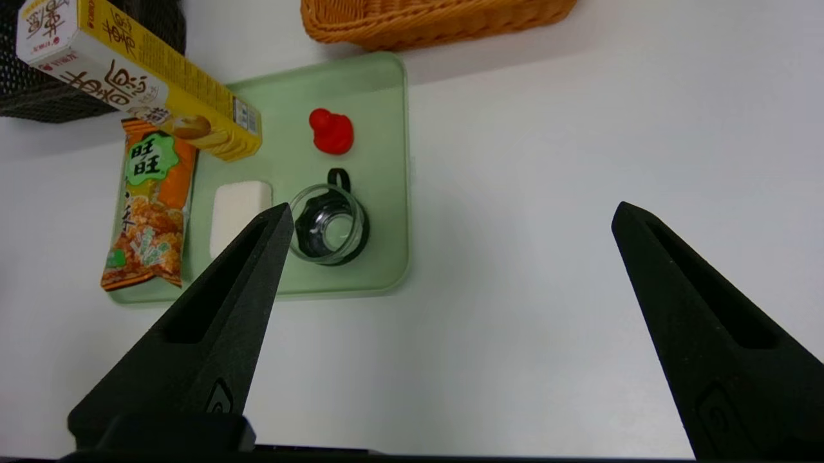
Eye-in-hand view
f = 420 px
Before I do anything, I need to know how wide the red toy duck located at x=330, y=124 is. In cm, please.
4.0 centimetres
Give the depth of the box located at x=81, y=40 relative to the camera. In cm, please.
29.3 centimetres
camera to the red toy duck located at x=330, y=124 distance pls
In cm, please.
42.9 centimetres
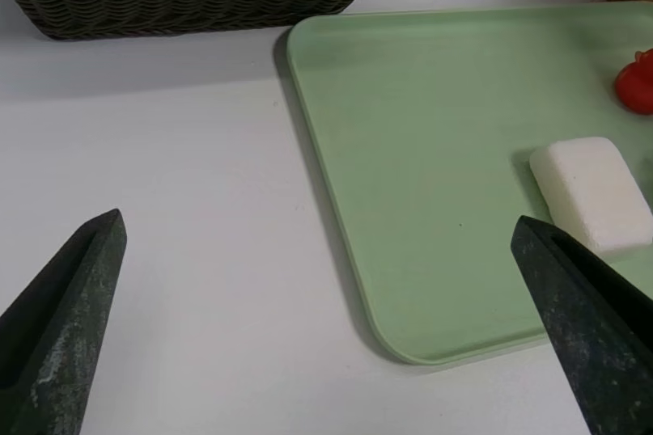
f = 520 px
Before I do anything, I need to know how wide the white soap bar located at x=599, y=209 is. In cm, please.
6.3 centimetres
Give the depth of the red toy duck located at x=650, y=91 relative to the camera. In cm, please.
40.8 centimetres
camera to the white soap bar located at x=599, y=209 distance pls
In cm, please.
34.4 centimetres
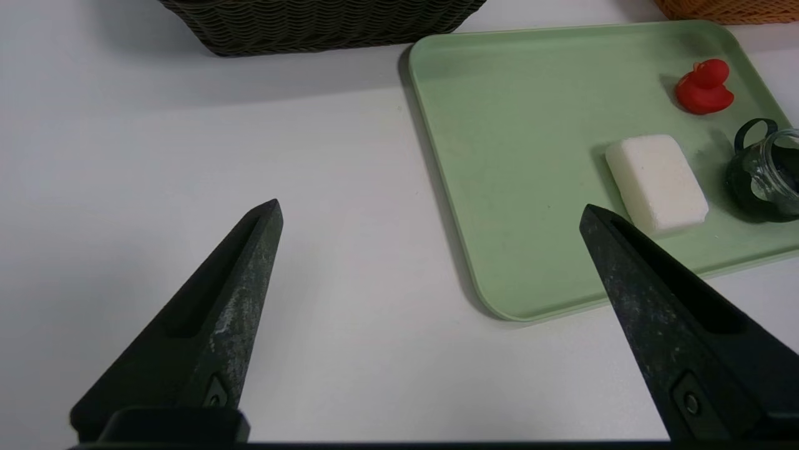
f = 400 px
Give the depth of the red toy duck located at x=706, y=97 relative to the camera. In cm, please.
38.6 centimetres
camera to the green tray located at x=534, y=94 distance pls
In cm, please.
38.0 centimetres
